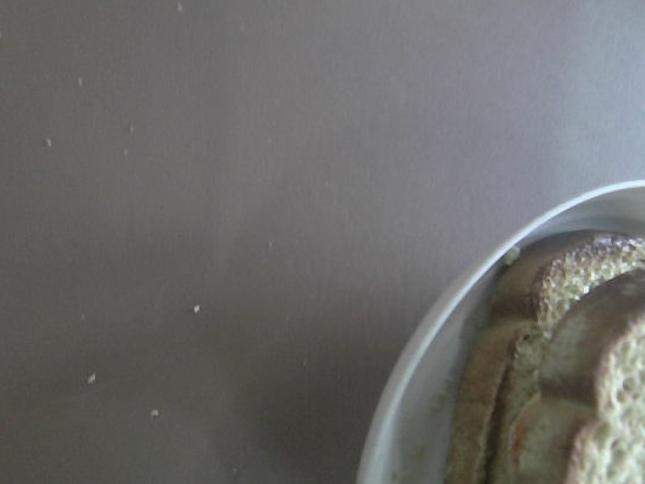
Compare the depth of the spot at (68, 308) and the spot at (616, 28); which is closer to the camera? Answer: the spot at (68, 308)
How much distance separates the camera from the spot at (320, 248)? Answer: 21.4 cm
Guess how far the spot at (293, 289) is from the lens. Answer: 21.0 cm
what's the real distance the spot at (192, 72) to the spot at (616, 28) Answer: 19.7 cm
